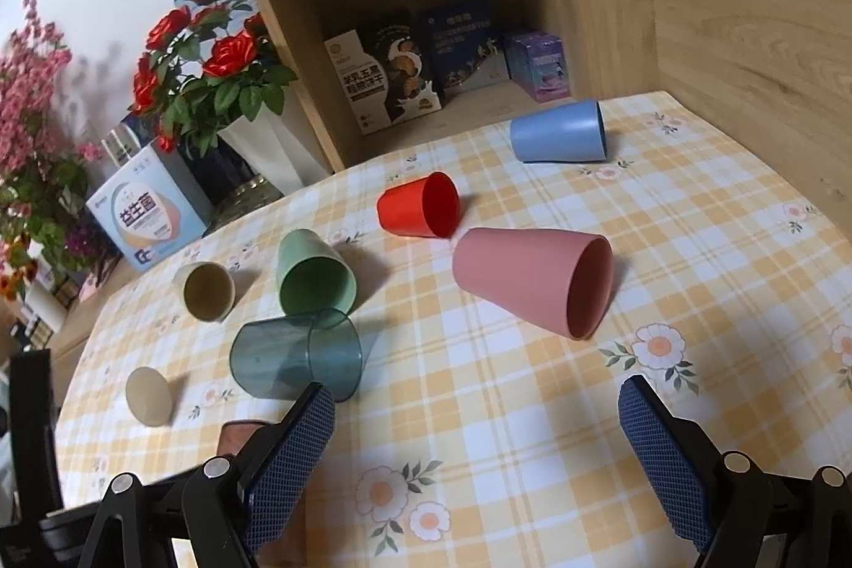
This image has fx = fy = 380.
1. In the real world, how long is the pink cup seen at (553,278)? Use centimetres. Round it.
roughly 12 cm
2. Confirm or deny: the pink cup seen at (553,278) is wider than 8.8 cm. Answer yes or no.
no
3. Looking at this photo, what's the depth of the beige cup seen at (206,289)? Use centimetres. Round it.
roughly 38 cm
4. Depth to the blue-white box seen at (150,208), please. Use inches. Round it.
roughly 23 in
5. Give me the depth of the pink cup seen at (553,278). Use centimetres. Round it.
roughly 23 cm
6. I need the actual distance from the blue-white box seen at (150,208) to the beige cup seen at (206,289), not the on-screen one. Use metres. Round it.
roughly 0.43 m
